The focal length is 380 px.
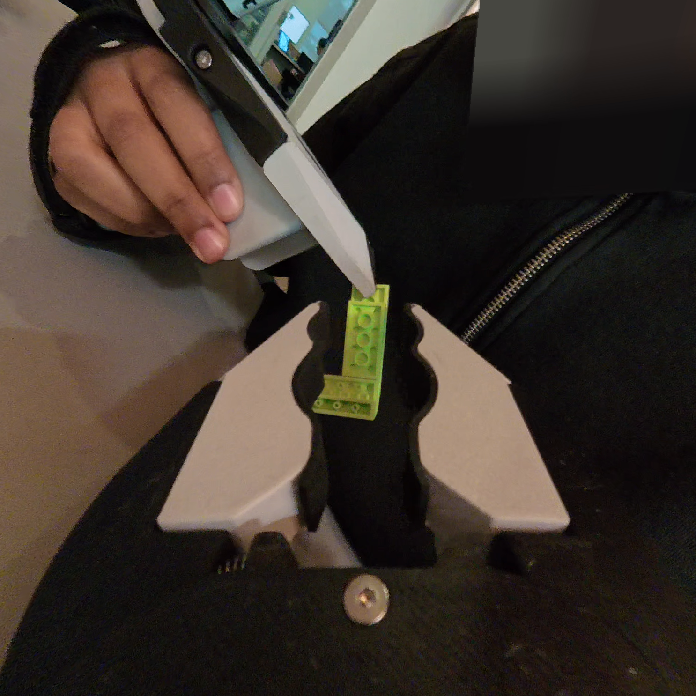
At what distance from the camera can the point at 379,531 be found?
0.568 ft

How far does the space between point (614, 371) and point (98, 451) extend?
0.204 m

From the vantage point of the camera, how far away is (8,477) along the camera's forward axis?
4.73 inches

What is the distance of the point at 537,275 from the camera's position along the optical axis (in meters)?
0.172

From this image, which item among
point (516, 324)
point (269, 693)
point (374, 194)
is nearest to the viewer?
point (269, 693)

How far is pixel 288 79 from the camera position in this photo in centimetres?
408.3

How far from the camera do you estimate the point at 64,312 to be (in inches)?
6.76

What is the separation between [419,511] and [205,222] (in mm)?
136

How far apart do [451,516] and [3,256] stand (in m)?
0.208

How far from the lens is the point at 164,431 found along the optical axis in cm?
8.3

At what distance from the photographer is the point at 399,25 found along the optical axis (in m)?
2.526

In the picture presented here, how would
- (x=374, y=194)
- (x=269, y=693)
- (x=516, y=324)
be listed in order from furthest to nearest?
1. (x=374, y=194)
2. (x=516, y=324)
3. (x=269, y=693)

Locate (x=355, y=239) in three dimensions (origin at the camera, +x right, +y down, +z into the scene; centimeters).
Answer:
(0.4, -4.4, 15.1)

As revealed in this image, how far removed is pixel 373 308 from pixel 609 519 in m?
0.110

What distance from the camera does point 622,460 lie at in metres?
0.144

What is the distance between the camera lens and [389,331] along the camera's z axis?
21.9cm

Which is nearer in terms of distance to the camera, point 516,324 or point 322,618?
point 322,618

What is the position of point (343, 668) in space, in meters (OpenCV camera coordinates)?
(0.000, 0.037, 0.045)

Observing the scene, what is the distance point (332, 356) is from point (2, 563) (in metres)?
0.145

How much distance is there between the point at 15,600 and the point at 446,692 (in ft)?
0.380

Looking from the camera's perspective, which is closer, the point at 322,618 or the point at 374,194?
the point at 322,618

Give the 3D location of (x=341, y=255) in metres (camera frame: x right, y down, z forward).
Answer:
(-0.001, -0.037, 0.148)

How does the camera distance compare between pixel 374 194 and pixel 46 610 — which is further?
pixel 374 194
